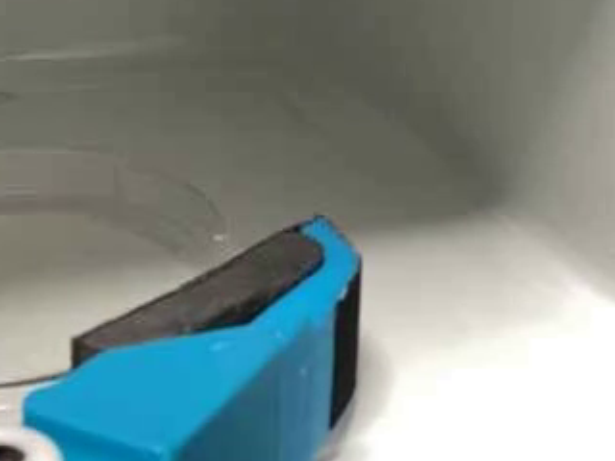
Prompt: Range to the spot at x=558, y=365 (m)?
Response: 0.203 metres

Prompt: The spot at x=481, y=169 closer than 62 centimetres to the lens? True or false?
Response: true

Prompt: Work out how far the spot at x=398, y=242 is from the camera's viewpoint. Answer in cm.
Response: 24.8 centimetres

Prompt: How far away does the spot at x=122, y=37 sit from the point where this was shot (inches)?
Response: 13.9 inches

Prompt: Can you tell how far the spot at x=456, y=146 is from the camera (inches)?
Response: 11.2 inches

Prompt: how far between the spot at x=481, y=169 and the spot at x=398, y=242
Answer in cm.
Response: 4.4 centimetres

